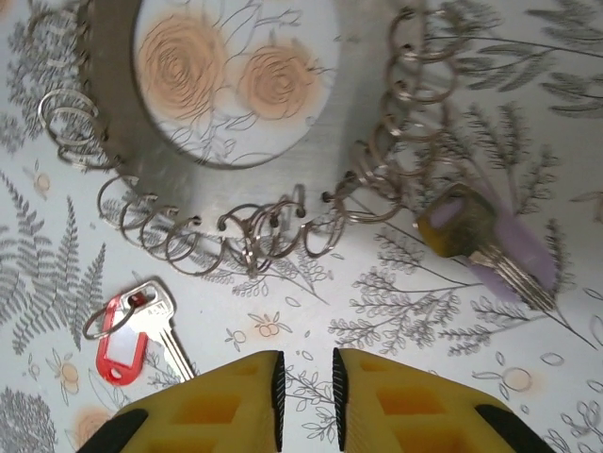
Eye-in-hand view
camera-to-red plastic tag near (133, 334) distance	17.4 centimetres
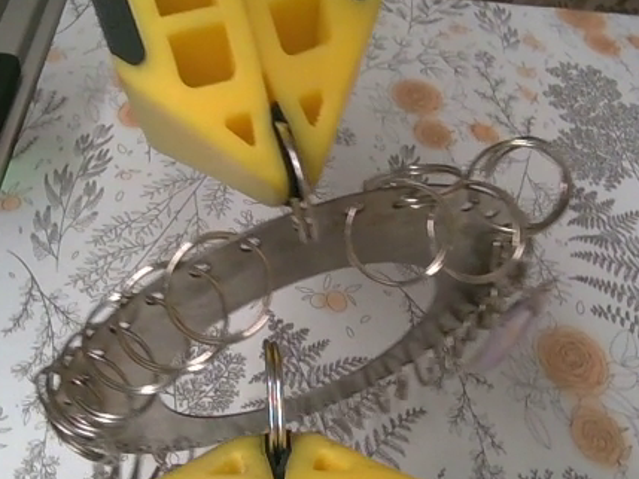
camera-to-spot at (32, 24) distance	42.3 centimetres
